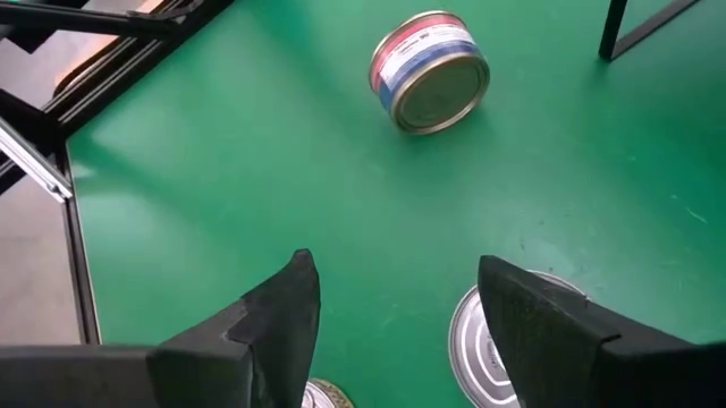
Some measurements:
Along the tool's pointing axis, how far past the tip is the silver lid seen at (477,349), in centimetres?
It's 7.2 cm.
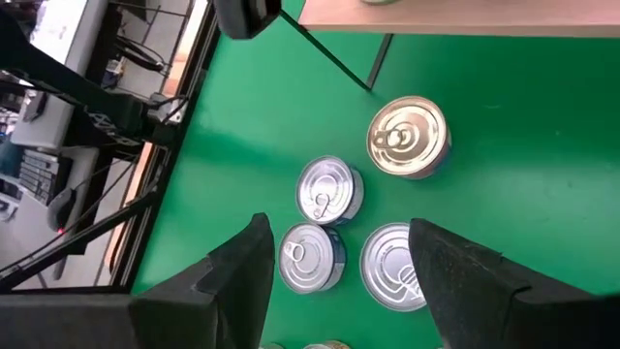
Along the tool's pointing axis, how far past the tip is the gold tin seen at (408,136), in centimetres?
It's 22.9 cm.
